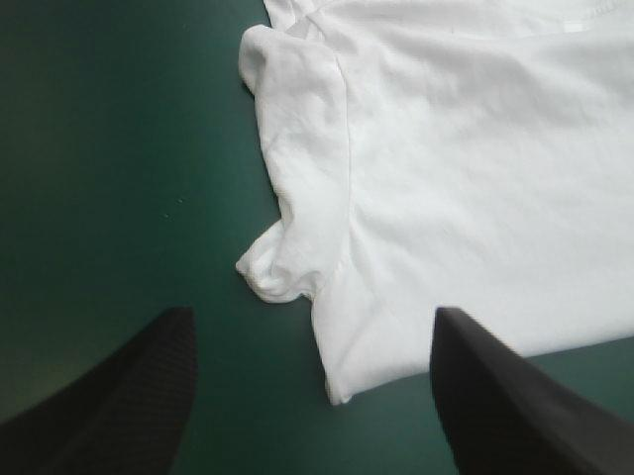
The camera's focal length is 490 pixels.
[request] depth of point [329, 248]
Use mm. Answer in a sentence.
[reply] In camera coordinates, point [329, 248] has a depth of 313 mm.
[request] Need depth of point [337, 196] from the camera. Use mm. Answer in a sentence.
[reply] The z-distance from the camera to point [337, 196] is 328 mm.
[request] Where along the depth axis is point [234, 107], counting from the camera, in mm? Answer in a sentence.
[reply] Point [234, 107] appears at a camera distance of 342 mm.
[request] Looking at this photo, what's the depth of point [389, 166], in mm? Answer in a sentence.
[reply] Measured from the camera, point [389, 166] is 336 mm away.
